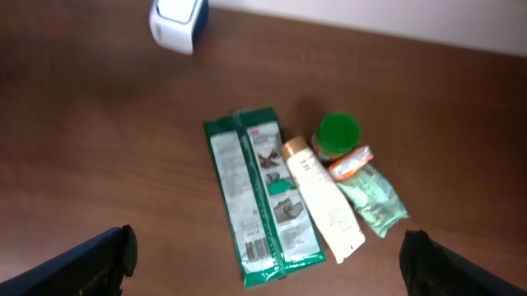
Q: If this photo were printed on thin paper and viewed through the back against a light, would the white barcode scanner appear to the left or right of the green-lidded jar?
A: Right.
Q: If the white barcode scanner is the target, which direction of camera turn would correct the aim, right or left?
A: Left.
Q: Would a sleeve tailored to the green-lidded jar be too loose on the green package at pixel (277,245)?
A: No.
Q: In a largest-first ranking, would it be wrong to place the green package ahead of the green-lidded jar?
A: No.
